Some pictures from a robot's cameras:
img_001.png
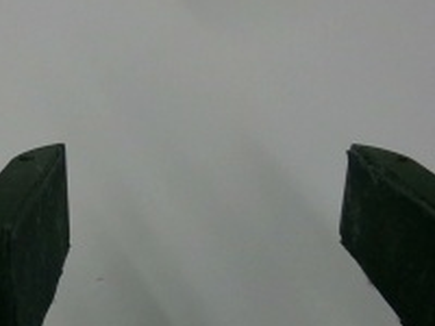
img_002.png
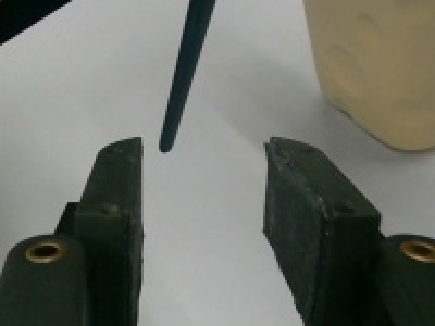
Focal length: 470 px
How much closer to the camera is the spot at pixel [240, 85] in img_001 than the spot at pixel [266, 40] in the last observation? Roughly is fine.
5 inches.
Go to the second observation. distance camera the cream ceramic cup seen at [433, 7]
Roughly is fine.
Approx. 7 inches.
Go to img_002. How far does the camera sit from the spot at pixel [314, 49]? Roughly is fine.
Approx. 10 inches.
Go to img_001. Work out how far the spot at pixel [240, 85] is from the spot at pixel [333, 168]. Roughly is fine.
Approx. 2 inches.
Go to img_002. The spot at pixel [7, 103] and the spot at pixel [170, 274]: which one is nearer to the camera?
The spot at pixel [170, 274].
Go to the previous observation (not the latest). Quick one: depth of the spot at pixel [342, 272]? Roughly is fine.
Approx. 7 inches.
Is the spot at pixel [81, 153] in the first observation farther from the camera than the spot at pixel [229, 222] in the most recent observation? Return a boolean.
False
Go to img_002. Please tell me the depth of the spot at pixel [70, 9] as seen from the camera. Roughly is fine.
Approx. 19 inches.
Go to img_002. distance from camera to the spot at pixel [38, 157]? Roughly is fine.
Approx. 13 inches.
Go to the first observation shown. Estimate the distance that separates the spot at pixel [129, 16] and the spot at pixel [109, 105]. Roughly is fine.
Approx. 2 inches.
